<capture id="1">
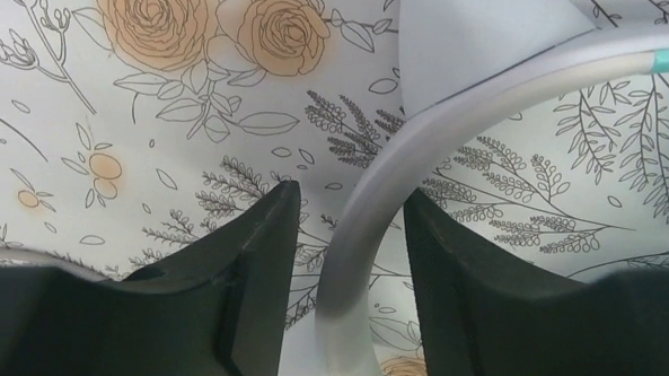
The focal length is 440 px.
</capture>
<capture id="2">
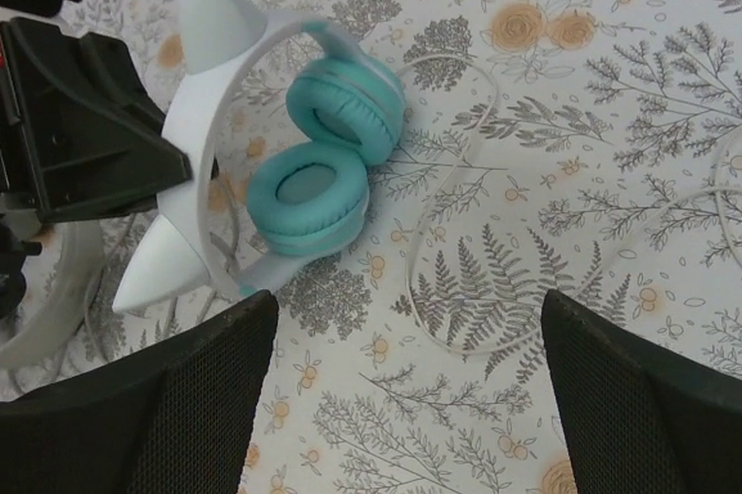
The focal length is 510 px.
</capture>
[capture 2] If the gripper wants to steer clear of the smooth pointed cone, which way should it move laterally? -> Right.
